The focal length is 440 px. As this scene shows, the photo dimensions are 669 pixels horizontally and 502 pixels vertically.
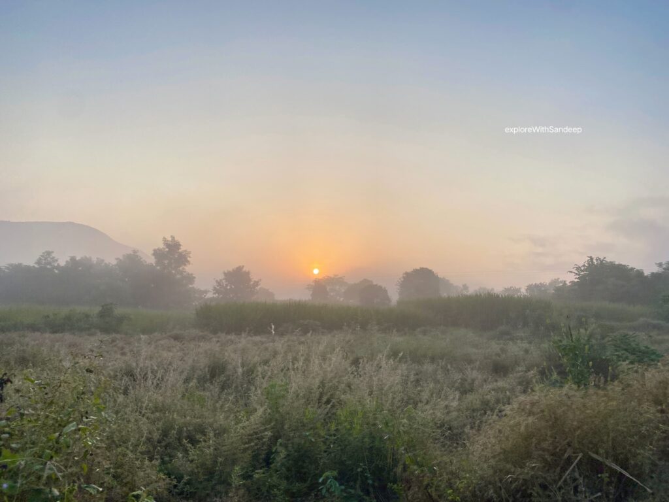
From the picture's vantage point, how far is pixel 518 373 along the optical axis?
25.3 feet

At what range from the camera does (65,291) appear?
36.1 meters

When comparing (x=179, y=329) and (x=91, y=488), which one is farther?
(x=179, y=329)

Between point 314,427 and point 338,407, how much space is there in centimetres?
76

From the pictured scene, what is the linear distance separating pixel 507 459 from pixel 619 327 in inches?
583

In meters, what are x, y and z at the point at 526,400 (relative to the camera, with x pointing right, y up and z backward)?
(1.71, -1.33, -3.94)

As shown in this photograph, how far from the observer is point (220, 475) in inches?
149

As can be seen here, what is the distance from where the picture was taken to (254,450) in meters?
4.16

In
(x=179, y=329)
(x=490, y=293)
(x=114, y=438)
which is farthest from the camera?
(x=490, y=293)

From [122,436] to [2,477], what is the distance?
1.68 m

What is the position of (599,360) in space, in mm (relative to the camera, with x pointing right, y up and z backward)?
(4407, -1821, -7328)

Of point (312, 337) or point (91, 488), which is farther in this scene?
point (312, 337)

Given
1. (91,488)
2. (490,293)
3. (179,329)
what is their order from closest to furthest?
(91,488)
(179,329)
(490,293)

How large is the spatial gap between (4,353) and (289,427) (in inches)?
240

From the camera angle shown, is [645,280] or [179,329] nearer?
[179,329]

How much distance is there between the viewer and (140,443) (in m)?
4.05

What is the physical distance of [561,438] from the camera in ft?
11.6

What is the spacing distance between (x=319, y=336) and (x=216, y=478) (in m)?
9.88

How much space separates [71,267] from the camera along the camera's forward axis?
3866cm

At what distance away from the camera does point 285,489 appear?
12.1 feet

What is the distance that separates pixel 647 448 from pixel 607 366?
4.40 metres

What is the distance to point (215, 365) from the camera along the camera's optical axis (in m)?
7.70

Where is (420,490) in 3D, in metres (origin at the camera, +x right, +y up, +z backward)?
(0.68, -1.89, -3.47)
